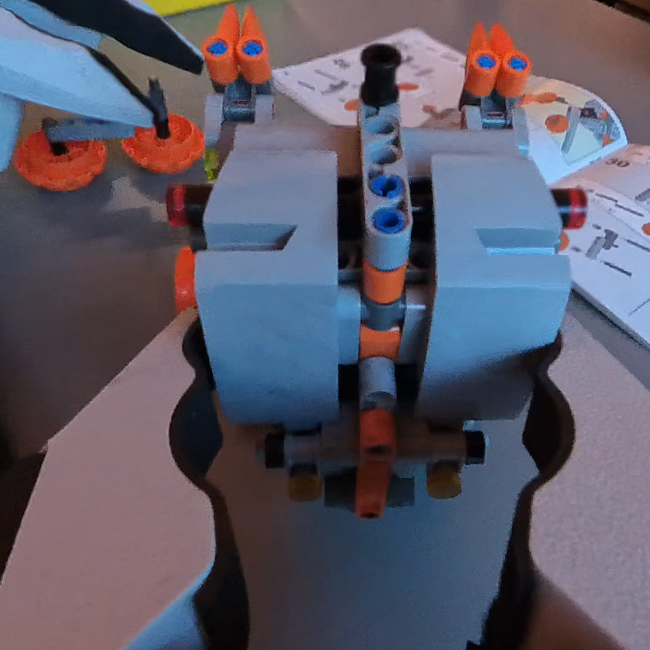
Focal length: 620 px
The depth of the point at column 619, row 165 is 12 in.
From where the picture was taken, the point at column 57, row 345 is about 10 in away.
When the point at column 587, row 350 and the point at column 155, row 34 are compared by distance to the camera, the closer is the point at column 587, row 350.
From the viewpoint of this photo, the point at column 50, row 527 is 3 in away.
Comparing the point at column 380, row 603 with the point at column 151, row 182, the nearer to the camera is the point at column 380, row 603.
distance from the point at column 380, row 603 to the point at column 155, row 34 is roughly 8 in
